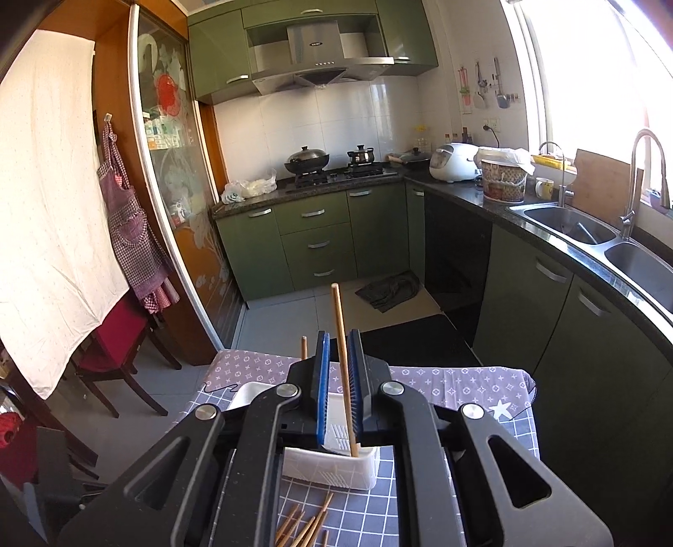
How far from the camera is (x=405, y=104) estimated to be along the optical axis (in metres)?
1.767

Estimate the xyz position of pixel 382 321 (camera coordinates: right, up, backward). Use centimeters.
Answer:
(30.5, -27.6, -159.7)

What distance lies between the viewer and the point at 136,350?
106.9cm

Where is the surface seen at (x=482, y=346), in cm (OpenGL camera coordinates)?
(69.4, -32.4, -104.3)

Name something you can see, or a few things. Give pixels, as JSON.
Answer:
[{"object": "chopstick", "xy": [343, 358]}]

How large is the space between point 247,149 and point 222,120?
0.350 metres

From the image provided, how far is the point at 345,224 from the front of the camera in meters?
1.685

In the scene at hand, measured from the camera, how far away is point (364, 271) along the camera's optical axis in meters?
1.896

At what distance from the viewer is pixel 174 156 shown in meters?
1.099

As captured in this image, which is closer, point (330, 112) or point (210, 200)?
point (210, 200)

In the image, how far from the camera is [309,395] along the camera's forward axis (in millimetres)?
81

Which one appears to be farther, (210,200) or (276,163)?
(276,163)

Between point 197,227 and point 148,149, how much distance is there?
565 millimetres

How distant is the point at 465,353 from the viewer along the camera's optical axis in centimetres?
120.0

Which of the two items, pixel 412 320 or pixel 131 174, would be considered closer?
pixel 131 174

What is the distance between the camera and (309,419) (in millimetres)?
72

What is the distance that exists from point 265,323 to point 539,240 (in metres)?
1.660

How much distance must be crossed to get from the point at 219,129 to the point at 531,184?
215.2 centimetres
